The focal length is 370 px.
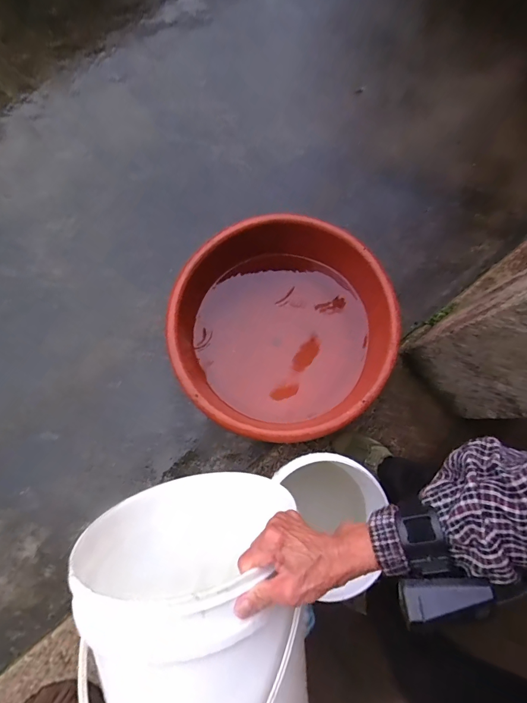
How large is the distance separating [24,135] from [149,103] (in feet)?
1.532

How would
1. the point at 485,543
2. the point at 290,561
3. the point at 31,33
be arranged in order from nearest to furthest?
the point at 485,543 → the point at 290,561 → the point at 31,33

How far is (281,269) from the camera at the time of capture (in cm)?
110.8

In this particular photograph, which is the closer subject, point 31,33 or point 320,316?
point 320,316

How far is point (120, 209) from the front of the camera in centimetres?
132.7

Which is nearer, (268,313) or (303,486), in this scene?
(303,486)

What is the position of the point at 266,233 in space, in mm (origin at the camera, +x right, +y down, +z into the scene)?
(8, -303, 951)

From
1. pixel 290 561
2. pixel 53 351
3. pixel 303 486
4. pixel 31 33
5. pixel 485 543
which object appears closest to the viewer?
pixel 485 543

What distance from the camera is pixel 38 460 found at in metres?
1.091

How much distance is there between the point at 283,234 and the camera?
37.09 inches

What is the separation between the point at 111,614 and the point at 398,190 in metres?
1.291

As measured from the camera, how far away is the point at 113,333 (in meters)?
1.131

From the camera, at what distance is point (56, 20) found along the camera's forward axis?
138.3 cm

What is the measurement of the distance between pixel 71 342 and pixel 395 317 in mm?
929

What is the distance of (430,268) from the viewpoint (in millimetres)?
1248

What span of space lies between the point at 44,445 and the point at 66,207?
77.5cm

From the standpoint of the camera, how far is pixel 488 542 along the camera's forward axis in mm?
289

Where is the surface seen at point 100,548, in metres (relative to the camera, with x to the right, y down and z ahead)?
(-0.206, 0.247, 0.467)

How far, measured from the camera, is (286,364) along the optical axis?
41.95 inches

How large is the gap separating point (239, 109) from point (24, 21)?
990mm

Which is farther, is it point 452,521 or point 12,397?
point 12,397

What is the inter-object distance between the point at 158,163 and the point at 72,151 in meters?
0.336

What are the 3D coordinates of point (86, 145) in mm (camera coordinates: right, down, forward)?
(-664, -773, 1393)
